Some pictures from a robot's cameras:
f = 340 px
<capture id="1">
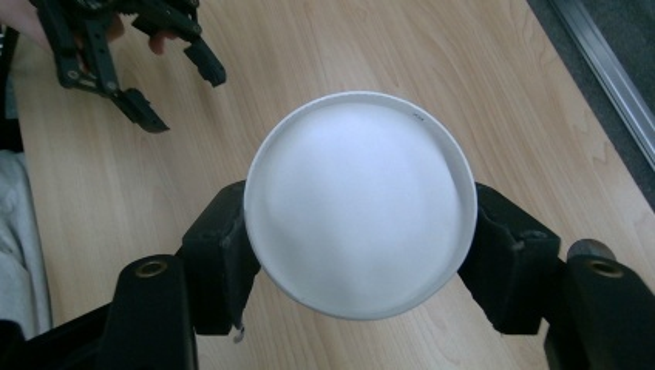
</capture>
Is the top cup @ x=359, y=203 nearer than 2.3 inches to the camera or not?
No.
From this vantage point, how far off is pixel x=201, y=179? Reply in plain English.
Pixel x=201, y=179 sits about 13.8 inches away.
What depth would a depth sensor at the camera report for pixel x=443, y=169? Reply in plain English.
3.3 inches from the camera.
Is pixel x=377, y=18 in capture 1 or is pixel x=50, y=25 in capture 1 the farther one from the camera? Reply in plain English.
Pixel x=377, y=18 in capture 1.
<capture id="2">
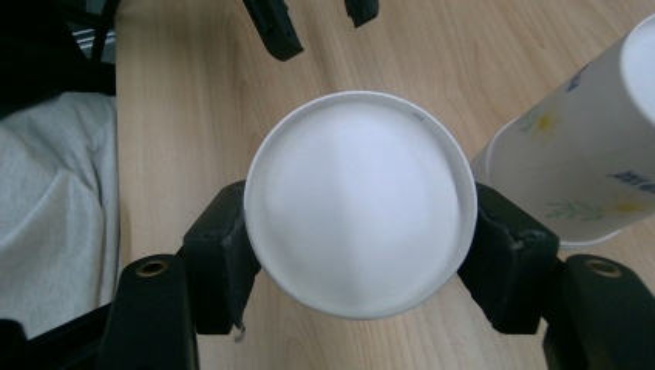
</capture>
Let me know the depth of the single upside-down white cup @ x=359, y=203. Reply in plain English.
Somewhere near 3.2 inches.
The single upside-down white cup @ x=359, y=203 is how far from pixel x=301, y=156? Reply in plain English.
About 0.7 inches, straight-line.
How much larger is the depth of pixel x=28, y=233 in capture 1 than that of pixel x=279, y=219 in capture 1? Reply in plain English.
By about 10.1 inches.
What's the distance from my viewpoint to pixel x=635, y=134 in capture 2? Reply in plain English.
Pixel x=635, y=134 in capture 2 sits about 3.9 inches away.
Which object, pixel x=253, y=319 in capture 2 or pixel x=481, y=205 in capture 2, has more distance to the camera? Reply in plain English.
The more distant is pixel x=253, y=319 in capture 2.
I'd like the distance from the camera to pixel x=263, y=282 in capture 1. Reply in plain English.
Its depth is about 12.9 inches.
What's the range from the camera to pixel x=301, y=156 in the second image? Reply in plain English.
The camera is 3.3 inches from pixel x=301, y=156 in the second image.
